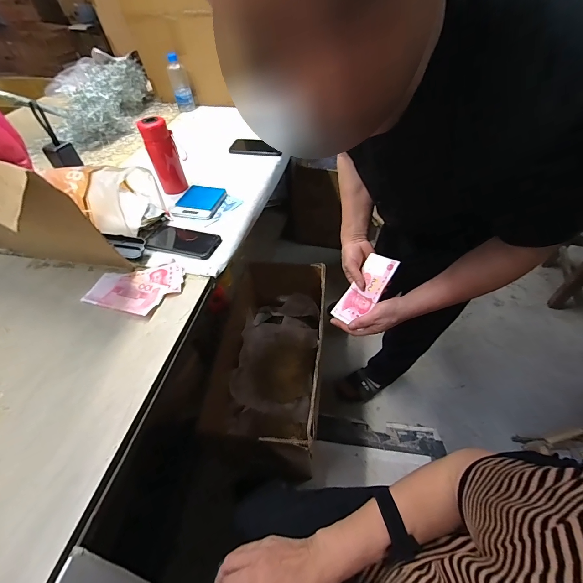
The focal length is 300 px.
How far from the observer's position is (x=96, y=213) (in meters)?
0.665

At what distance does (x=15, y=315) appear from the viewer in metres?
0.592

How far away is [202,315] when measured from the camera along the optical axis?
87.4cm

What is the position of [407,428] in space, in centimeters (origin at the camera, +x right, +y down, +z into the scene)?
(43.3, 51.3, 111.5)

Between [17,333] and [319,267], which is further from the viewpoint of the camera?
[319,267]

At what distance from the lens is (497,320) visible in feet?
4.431

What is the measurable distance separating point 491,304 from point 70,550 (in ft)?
5.709

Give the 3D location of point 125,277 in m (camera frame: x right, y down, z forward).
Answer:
(-0.344, -0.029, 0.634)

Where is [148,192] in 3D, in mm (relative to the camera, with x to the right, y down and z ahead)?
(-360, -249, 772)

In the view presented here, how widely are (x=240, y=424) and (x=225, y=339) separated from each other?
32.7 centimetres

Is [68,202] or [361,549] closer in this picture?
[361,549]

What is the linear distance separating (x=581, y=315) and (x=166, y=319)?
1.825 metres

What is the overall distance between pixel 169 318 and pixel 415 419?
1001mm

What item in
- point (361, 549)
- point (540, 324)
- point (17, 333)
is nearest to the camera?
point (361, 549)

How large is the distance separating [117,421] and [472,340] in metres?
1.292

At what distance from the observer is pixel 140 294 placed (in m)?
0.600

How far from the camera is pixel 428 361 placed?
1.251 metres

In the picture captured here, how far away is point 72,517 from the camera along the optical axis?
387 millimetres

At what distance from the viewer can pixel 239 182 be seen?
87.7 cm

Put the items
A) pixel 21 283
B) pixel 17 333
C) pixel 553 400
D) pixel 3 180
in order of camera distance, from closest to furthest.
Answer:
1. pixel 3 180
2. pixel 17 333
3. pixel 21 283
4. pixel 553 400

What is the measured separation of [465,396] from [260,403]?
0.787 metres

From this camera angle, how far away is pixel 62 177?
2.228ft

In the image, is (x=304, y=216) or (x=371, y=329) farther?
(x=304, y=216)
